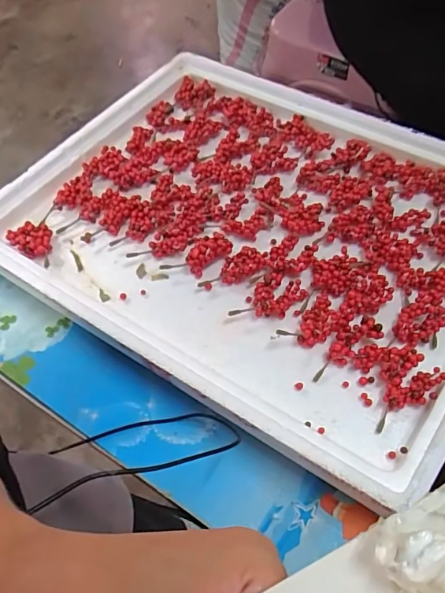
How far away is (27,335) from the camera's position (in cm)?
57.0

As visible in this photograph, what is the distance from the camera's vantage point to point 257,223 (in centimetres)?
58.3

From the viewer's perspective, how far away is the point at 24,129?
1667 mm

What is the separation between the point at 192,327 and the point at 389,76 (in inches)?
26.61

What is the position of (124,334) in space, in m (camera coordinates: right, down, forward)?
(-0.099, 0.040, 0.484)

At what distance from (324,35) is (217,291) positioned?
55.9 centimetres

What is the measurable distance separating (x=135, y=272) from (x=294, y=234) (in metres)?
0.194

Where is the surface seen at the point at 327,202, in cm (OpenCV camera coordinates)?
(13.4, -11.7, 60.3)

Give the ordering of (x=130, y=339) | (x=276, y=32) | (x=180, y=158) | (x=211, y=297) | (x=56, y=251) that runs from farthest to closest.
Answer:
(x=276, y=32) → (x=180, y=158) → (x=56, y=251) → (x=211, y=297) → (x=130, y=339)

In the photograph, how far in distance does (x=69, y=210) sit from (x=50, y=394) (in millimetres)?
248

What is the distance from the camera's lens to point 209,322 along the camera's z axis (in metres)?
0.514

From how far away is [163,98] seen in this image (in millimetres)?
767

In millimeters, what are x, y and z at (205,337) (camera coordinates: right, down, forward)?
(-17, 45, 498)

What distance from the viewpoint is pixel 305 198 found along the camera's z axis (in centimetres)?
61.8

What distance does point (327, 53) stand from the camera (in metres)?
0.844

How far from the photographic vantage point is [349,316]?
18.59 inches

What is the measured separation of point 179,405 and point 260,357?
0.099 metres

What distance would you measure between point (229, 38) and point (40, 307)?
4.769ft

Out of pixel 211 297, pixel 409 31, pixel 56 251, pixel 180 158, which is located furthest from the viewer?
pixel 409 31

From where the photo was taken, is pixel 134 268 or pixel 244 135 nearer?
pixel 134 268

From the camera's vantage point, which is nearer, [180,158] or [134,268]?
[134,268]

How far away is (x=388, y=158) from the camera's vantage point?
0.636 m

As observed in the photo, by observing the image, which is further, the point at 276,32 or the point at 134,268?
the point at 276,32
